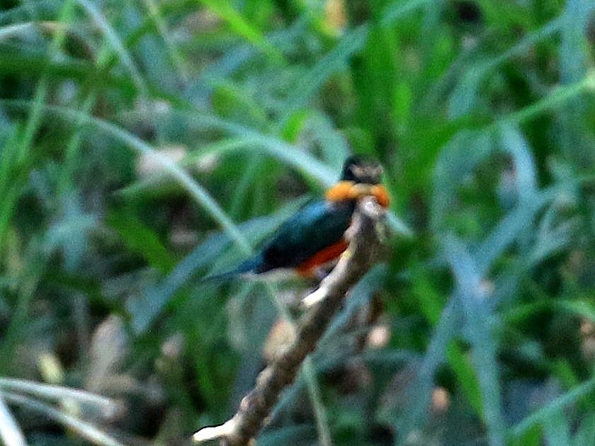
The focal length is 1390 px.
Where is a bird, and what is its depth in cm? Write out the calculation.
Location: (317, 225)
Edge pixels: (204, 279), (381, 171)
Size in the image = √((381 - 204)² + (279 - 171)²) = 207 px
Actual size ≈ 9.5 cm
Depth = focal length × actual size / size in the image = 1390 × 9.5 / 207 = 63.8 cm
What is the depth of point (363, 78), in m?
0.807
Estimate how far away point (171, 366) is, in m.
0.805
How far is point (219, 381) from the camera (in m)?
0.809
